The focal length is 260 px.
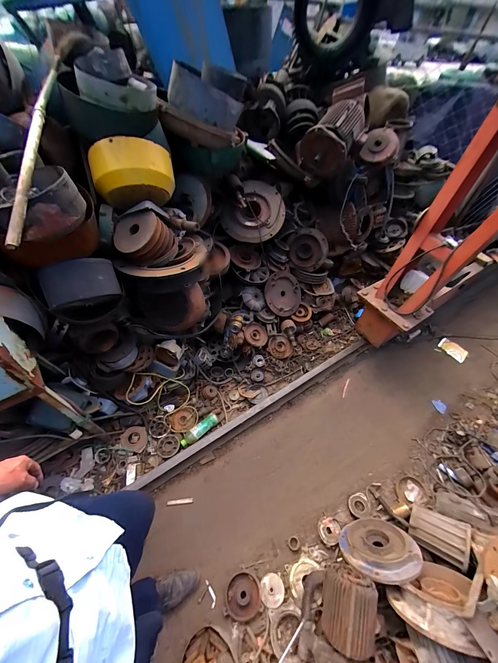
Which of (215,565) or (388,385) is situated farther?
(388,385)

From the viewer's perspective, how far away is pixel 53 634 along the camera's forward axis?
236 mm

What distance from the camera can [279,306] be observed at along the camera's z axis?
5.398 ft

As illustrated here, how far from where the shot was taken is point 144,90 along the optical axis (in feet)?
3.04

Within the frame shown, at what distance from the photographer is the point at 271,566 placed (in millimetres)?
1041

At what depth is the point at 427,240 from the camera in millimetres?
1215

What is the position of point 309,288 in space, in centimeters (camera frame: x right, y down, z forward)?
(41.6, -29.6, 177.5)

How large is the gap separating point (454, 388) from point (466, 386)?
0.292ft

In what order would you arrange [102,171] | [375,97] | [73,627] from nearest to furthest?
[73,627]
[102,171]
[375,97]

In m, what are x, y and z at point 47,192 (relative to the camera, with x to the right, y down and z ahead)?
(-0.539, -0.373, 0.693)

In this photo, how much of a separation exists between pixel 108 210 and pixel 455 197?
1.45 metres

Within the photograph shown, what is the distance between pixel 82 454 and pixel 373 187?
89.67 inches

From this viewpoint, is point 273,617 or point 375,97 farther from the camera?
point 375,97

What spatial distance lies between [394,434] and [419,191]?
5.777ft

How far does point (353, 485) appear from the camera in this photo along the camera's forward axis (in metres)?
1.27

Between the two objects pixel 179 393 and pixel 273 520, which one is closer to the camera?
pixel 273 520

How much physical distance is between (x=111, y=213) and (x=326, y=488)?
156.6 cm

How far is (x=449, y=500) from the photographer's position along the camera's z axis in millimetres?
1145

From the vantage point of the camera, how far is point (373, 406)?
61.17 inches

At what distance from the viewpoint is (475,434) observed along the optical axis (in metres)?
1.44

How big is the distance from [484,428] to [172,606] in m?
1.76

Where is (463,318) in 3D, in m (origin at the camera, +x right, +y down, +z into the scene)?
(1.703, -0.106, 2.050)

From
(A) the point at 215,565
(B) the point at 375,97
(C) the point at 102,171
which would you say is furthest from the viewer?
(B) the point at 375,97
